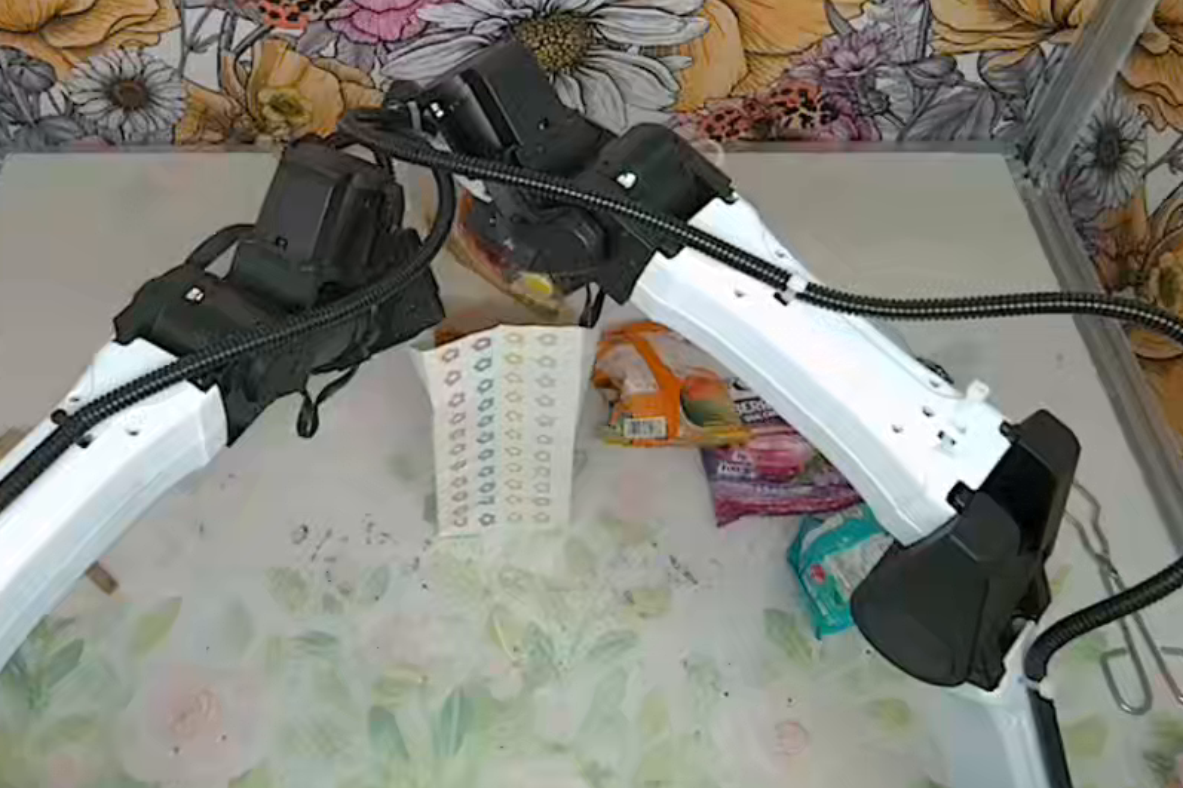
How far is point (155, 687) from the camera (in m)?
0.868
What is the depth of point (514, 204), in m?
0.625
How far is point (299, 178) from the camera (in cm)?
59.2
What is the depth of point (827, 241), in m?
1.174
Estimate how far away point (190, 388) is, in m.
0.522
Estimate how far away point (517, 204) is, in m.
0.625
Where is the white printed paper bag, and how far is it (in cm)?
(503, 399), 81.4 cm
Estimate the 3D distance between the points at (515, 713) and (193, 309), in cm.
47.3
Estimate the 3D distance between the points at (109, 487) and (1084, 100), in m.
1.106
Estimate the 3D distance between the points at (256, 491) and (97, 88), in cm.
50.0
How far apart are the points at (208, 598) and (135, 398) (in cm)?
45.7
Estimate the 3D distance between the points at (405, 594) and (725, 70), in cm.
63.8
